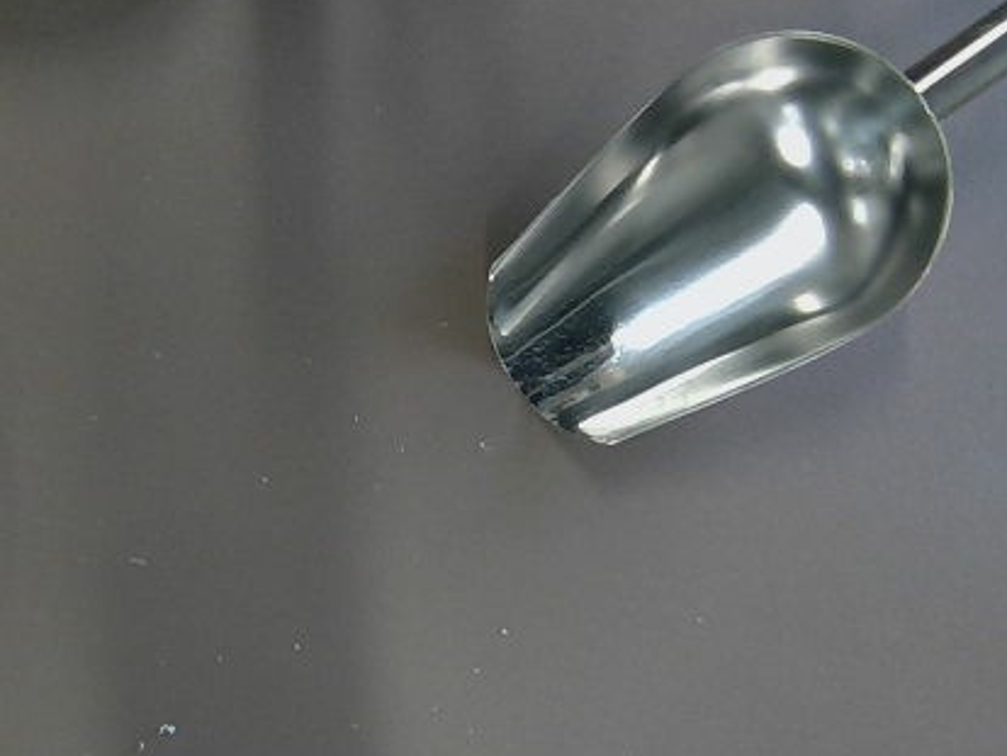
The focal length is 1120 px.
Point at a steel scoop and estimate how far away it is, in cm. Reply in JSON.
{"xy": [733, 244], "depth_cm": 35.5}
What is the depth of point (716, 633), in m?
0.38
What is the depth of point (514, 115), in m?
0.39
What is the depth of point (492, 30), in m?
0.39
